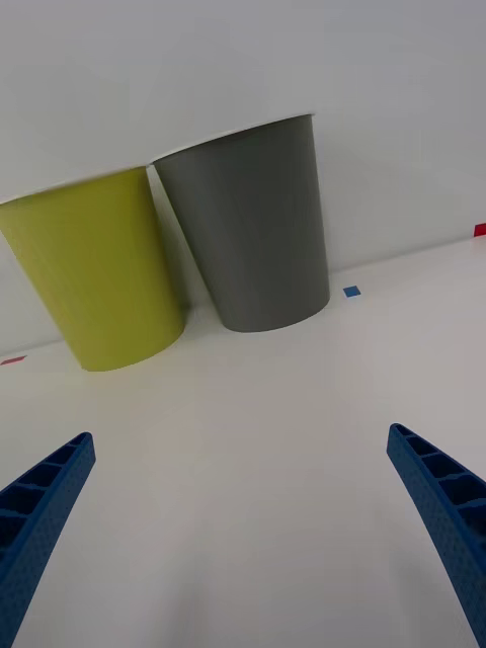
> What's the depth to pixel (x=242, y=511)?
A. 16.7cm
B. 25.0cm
B. 25.0cm
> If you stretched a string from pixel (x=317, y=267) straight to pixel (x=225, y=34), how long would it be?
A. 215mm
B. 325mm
B. 325mm
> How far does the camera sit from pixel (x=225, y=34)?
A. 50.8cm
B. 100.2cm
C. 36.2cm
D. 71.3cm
A. 50.8cm
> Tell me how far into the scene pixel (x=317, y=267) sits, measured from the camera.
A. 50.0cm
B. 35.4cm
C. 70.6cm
A. 50.0cm
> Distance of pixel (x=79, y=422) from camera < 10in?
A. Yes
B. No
B. No
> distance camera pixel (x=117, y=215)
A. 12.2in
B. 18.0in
B. 18.0in
